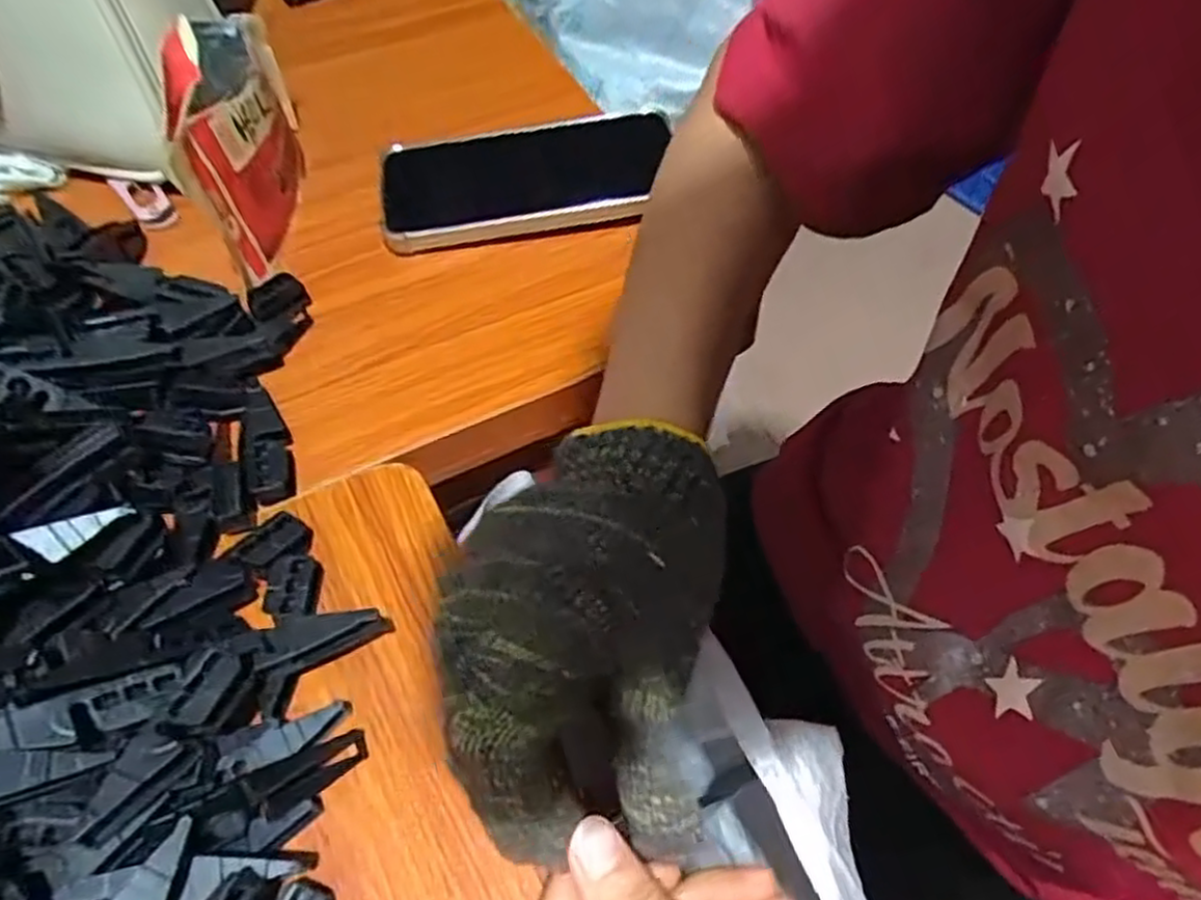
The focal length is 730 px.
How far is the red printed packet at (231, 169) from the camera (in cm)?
38.9
